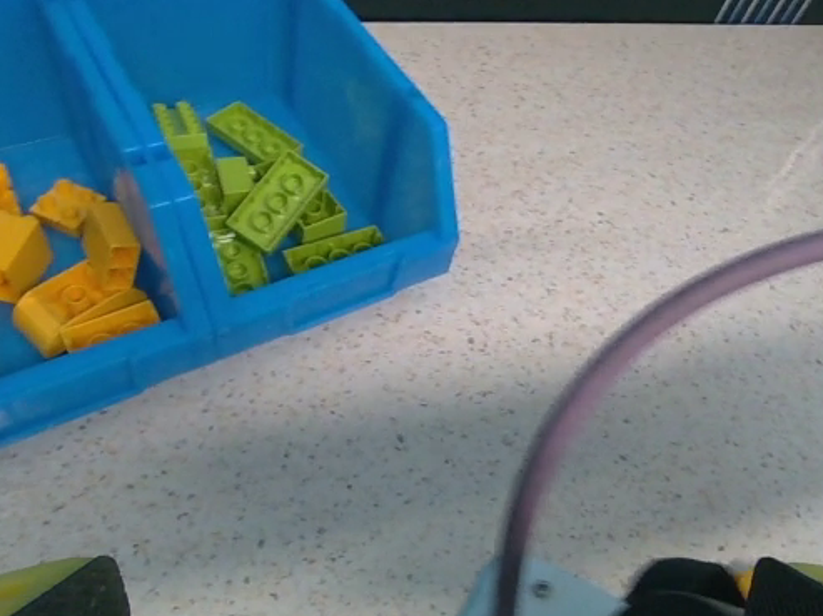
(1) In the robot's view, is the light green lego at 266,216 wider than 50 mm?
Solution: No
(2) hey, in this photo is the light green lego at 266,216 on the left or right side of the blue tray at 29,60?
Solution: Right
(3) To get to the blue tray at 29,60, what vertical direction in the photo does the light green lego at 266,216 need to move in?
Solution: Up
